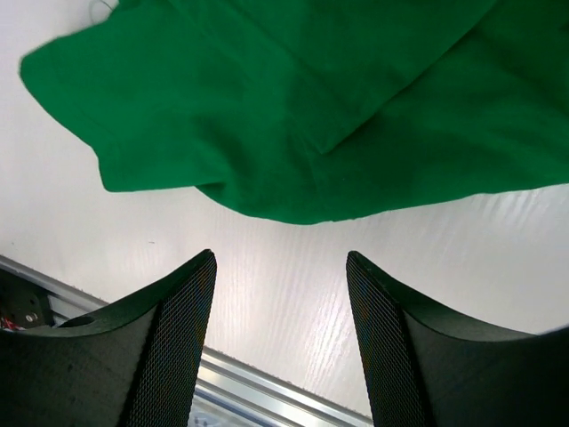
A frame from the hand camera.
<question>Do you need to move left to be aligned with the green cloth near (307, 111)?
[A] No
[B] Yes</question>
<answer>A</answer>
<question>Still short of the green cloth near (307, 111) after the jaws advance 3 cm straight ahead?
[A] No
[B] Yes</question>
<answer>B</answer>
